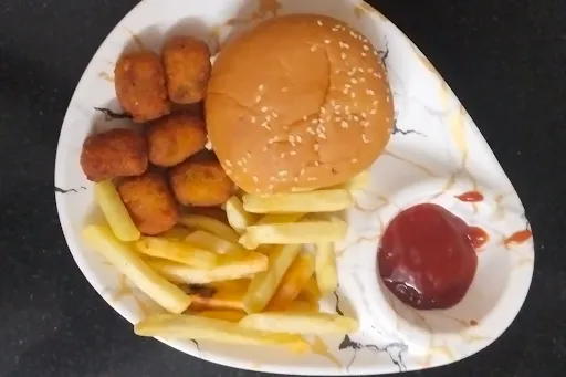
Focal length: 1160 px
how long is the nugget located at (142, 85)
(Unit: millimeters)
37 mm

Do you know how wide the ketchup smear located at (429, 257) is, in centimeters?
5.5 cm

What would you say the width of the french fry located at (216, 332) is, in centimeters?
1.1 cm

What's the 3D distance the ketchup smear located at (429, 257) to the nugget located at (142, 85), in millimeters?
187 mm

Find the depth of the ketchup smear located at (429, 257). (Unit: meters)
0.650 m

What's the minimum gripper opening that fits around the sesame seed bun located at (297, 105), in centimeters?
9.6 cm

